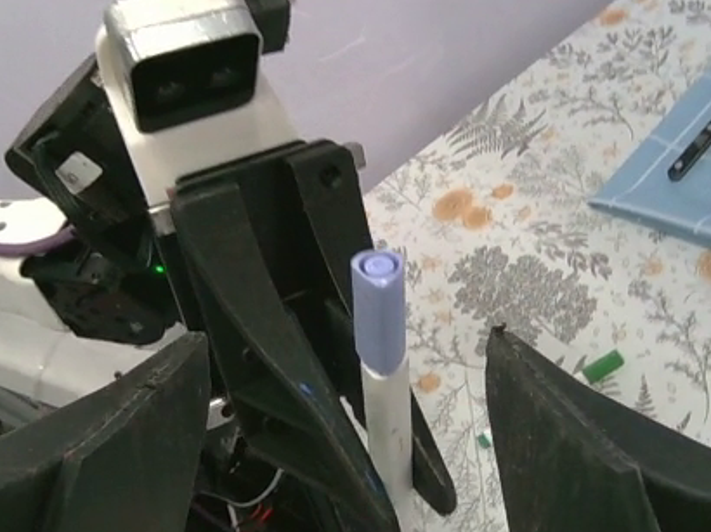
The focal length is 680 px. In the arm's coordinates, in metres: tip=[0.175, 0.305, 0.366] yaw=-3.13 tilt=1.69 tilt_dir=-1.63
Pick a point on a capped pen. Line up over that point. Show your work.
Capped pen: pixel (382, 357)
Spot straight below the gripper: below the picture
Offset right in the picture ≈ 0.000 m
Offset up in the picture ≈ 0.008 m
Picture right, in the arm's axes = (cos(yaw), sin(yaw)) = (cos(-3.13), sin(-3.13)) = (-1.000, -0.012)
Picture up, in the arm's axes = (-sin(yaw), cos(yaw)) = (0.012, -1.000)
Move = offset right × picture right + offset up × picture up = 0.000 × (-1.000, -0.012) + 0.008 × (0.012, -1.000) = (0.000, -0.008) m
Goal = tip + move = (0.175, 0.305) + (0.000, -0.008) = (0.175, 0.297) m
Length of the move = √(0.000² + (-0.008)²) = 0.008 m
Lined up before moving (within 0.02 m)? 0.008 < 0.02, so yes
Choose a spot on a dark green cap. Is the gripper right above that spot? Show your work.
Dark green cap: pixel (600, 364)
Spot straight below the gripper: below the picture
Offset right in the picture ≈ 0.017 m
Offset up in the picture ≈ 0.222 m
Picture right, in the arm's axes = (cos(yaw), sin(yaw)) = (cos(-3.13), sin(-3.13)) = (-1.000, -0.012)
Picture up, in the arm's axes = (-sin(yaw), cos(yaw)) = (0.012, -1.000)
Move = offset right × picture right + offset up × picture up = 0.017 × (-1.000, -0.012) + 0.222 × (0.012, -1.000) = (-0.014, -0.222) m
Goal = tip + move = (0.175, 0.305) + (-0.014, -0.222) = (0.161, 0.083) m
Length of the move = √((-0.014)² + (-0.222)²) = 0.222 m
Lined up (within 0.02 m)? 0.222 ≥ 0.02, so no
